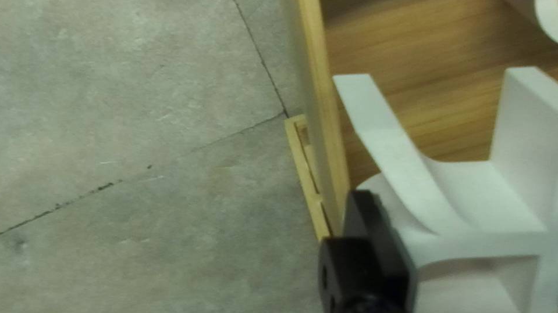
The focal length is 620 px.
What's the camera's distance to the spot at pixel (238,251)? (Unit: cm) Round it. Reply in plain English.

Looking through the camera, the spot at pixel (238,251) is about 46 centimetres away.

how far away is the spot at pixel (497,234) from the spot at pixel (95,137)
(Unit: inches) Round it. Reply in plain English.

The segment joining the spot at pixel (95,137) and the spot at pixel (497,234) has a length of 11 inches.

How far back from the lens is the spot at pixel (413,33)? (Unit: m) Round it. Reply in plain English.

Along the camera's viewing axis, the spot at pixel (413,33) is 0.27 metres out.

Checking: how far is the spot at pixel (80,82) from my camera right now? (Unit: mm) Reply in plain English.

The range from the camera to the spot at pixel (80,82) is 358 millimetres.

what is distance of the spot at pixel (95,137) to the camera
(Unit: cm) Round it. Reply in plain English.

The range from the camera to the spot at pixel (95,137) is 38 centimetres.

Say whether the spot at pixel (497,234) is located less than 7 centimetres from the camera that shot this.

no

